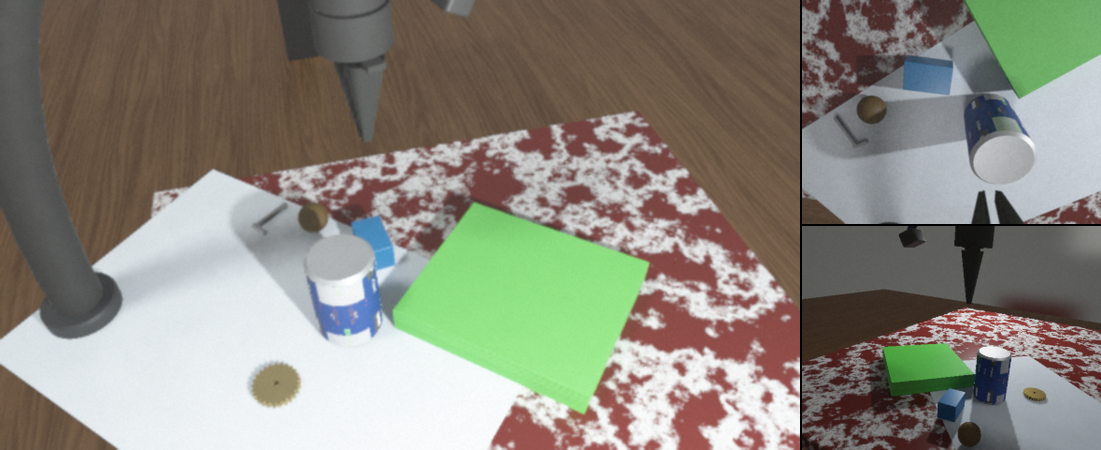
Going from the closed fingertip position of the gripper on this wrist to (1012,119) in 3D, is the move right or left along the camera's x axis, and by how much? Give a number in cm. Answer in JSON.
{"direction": "right", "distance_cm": 4.9}

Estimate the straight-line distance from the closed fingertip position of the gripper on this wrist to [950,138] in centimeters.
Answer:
23.7

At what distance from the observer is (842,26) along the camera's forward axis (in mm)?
294

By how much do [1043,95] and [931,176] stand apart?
225 mm

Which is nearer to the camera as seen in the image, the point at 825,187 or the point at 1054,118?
the point at 1054,118

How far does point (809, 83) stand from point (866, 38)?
0.107 m

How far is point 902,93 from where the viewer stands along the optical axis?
33.5 cm

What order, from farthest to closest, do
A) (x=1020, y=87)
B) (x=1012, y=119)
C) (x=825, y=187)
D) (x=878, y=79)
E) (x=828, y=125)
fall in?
(x=825, y=187) → (x=828, y=125) → (x=878, y=79) → (x=1020, y=87) → (x=1012, y=119)

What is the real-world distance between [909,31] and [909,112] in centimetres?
11.5

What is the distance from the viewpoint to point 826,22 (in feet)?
0.956

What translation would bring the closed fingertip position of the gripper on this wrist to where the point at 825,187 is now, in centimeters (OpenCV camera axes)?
(-24.3, 8.5, 27.8)

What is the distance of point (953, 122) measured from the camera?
0.358 metres

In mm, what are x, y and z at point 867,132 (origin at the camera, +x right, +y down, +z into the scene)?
(-130, 32, 363)

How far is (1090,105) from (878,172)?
35.3 centimetres

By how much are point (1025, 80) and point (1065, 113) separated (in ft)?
0.356

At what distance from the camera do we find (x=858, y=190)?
41.5 cm

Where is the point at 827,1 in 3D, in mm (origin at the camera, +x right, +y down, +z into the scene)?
(-148, -133, 281)

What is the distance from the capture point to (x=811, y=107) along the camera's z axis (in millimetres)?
343

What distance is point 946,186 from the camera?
0.415 meters

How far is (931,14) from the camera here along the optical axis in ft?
0.950

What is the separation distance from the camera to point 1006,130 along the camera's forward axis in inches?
9.50

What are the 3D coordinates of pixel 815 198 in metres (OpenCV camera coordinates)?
(-0.246, 0.157, 0.423)

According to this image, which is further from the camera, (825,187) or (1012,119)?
(825,187)

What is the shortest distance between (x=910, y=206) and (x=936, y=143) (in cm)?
14.9

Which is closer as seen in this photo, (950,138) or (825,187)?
(950,138)

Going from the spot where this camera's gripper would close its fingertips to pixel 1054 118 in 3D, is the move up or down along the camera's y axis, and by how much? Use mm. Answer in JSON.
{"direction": "up", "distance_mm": 38}

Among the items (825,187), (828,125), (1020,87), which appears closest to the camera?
(1020,87)
